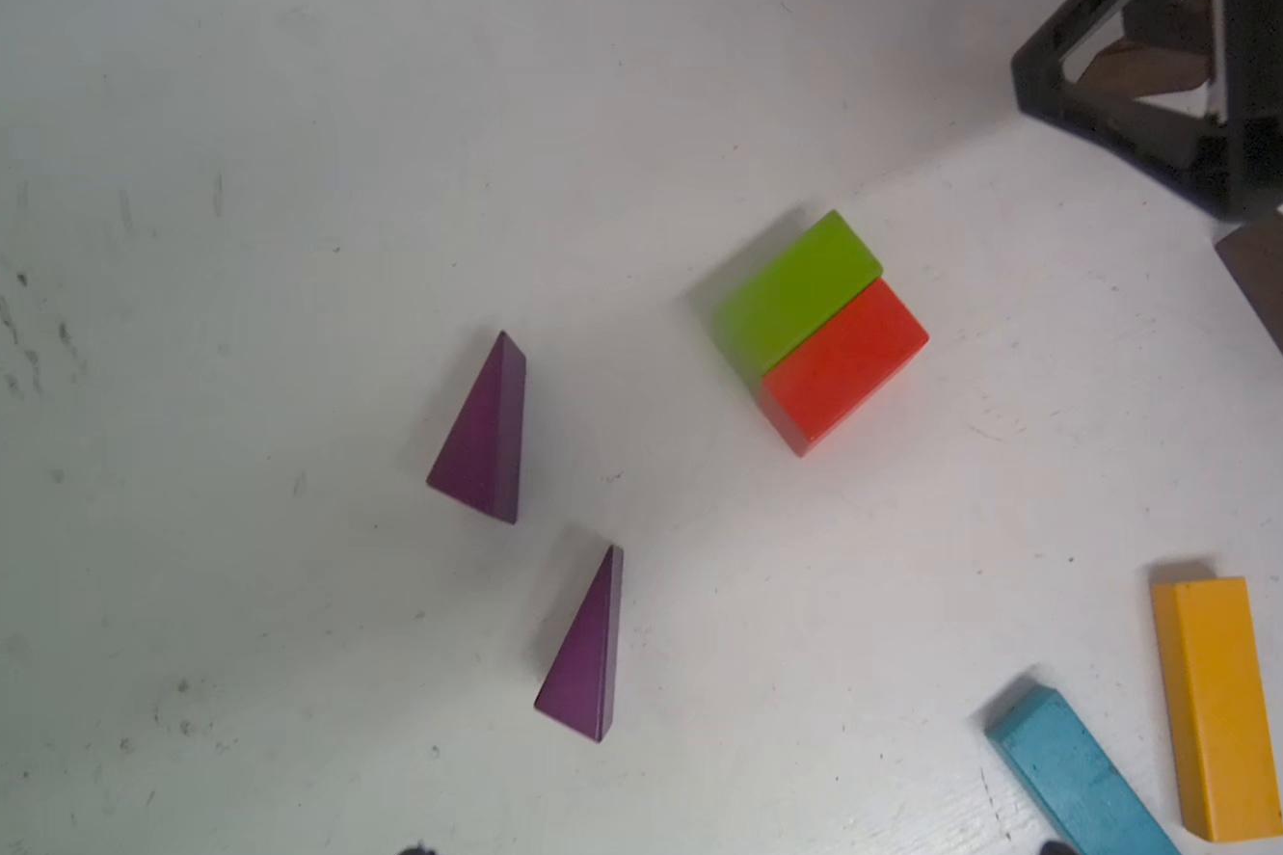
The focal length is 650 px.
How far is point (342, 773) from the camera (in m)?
0.243
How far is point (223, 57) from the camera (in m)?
0.272
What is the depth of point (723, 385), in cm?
26.4
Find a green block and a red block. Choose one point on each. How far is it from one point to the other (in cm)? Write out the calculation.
Green block: pixel (796, 294), depth ≈ 23.9 cm
Red block: pixel (868, 342), depth ≈ 23.8 cm
Gap in the image plane ≈ 3.1 cm
Depth gap = 23.9 - 23.8 = 0.1 cm
Total distance = √(gap in the image plane² + depth gap²) = √(3.1² + 0.1²) = 3.1 cm
